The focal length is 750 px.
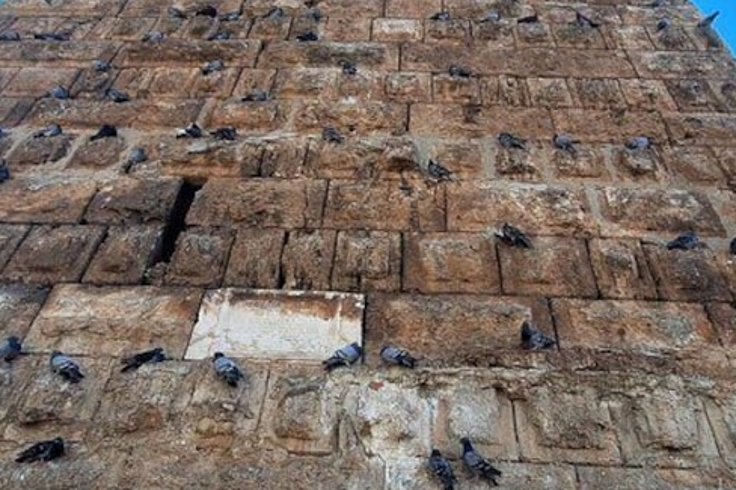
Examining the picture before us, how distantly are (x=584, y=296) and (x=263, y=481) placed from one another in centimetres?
141

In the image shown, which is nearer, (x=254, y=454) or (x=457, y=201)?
(x=254, y=454)

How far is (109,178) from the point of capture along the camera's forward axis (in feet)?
11.5

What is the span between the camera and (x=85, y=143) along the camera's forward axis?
3726 mm

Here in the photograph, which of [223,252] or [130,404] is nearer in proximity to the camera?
[130,404]

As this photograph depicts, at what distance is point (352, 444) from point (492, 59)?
2.78 metres

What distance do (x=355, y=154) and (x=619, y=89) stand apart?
161cm

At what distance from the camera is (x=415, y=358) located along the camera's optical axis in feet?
8.58

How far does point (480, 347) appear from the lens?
8.74ft

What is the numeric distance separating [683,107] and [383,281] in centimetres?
213

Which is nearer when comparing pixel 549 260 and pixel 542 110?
pixel 549 260

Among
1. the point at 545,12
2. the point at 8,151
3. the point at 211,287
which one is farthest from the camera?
the point at 545,12

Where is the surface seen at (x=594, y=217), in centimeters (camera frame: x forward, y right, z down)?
(325, 99, -12)

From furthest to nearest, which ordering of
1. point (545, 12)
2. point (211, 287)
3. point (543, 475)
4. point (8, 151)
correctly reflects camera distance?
point (545, 12)
point (8, 151)
point (211, 287)
point (543, 475)

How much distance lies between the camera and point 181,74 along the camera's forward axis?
14.0 ft

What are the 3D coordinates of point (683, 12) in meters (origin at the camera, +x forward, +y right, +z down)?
(4.96, 2.11, -1.55)

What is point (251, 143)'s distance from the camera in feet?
12.1

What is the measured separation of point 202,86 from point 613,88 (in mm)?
2279

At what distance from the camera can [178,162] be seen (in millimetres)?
3589

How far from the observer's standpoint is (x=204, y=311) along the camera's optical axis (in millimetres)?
2811

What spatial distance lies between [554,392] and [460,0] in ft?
11.1

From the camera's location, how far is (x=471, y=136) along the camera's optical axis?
3750 mm

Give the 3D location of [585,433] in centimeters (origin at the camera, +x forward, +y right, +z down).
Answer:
(238, 70, 61)
